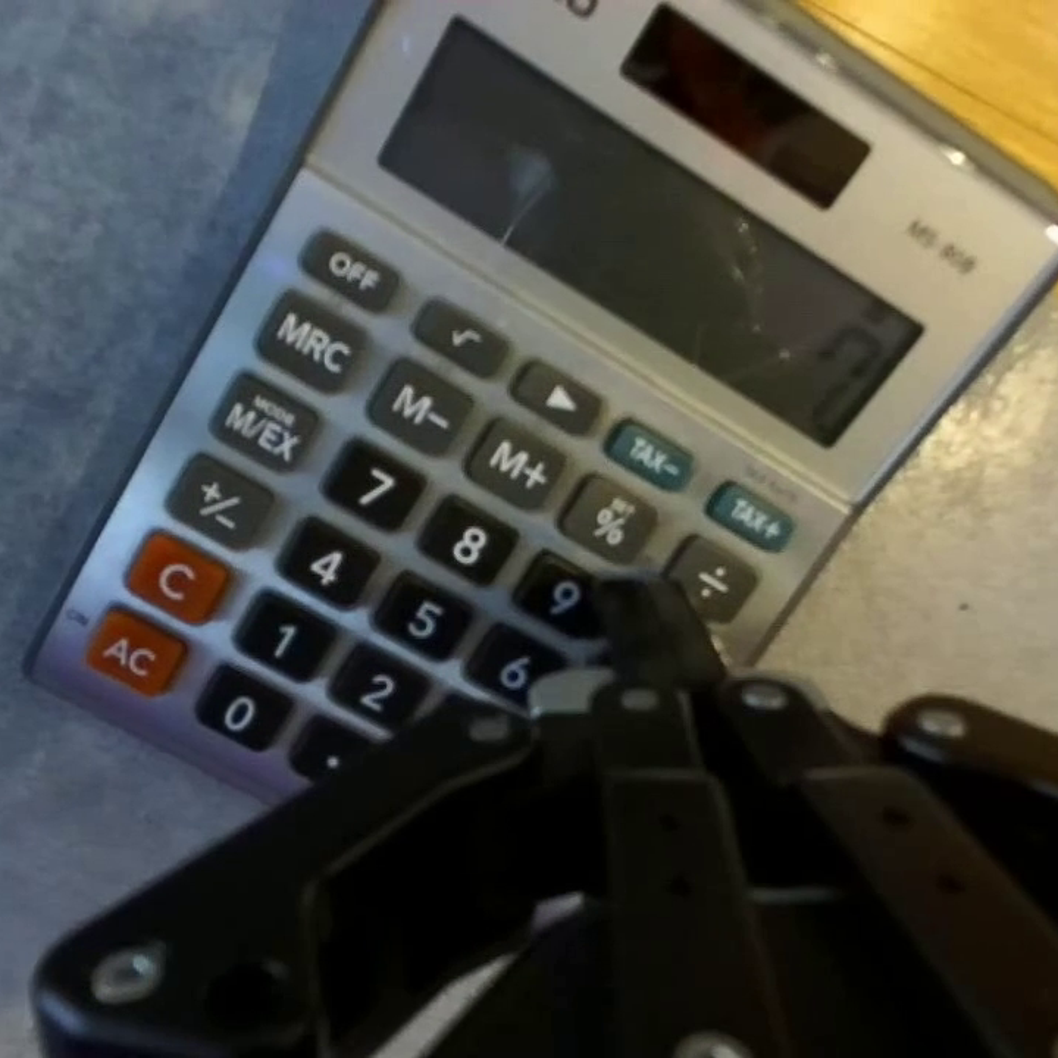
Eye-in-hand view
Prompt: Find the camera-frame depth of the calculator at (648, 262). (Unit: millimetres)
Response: 162 mm.

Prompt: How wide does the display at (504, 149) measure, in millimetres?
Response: 23 mm.

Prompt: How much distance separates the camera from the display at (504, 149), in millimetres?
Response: 157 mm.

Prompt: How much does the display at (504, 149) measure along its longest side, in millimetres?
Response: 83 mm.

